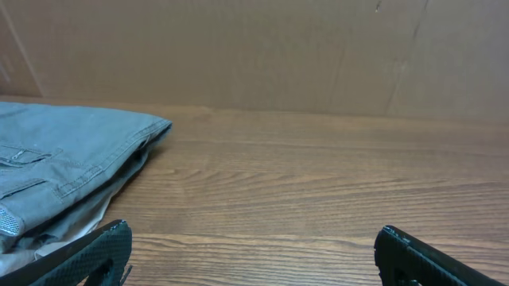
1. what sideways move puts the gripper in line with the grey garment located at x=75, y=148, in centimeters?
For the grey garment located at x=75, y=148: 21.3 centimeters to the left.
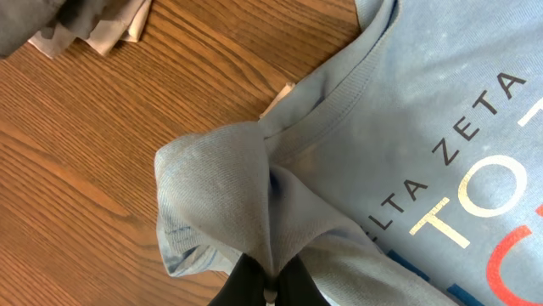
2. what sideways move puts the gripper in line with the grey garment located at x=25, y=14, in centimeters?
For the grey garment located at x=25, y=14: 11.3 centimeters to the left.
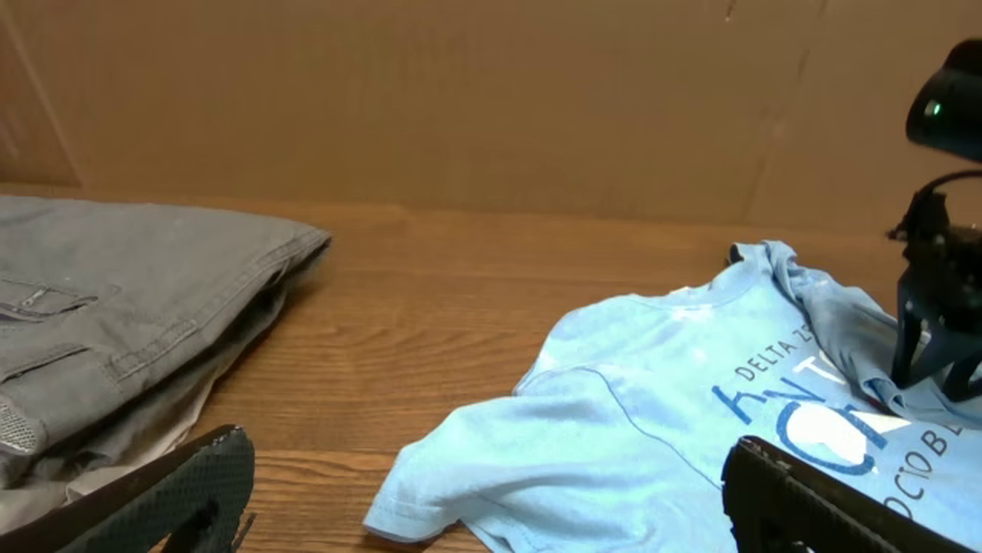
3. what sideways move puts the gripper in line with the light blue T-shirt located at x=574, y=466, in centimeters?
For the light blue T-shirt located at x=574, y=466: 4.6 centimeters to the right.
